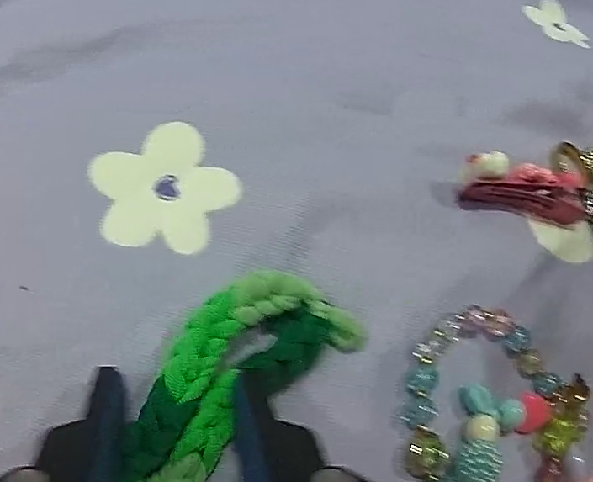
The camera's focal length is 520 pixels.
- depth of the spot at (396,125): 0.179 metres
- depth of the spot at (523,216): 0.178 metres
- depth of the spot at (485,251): 0.165 metres
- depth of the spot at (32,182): 0.138 metres
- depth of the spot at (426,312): 0.149 metres
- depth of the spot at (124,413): 0.110 metres
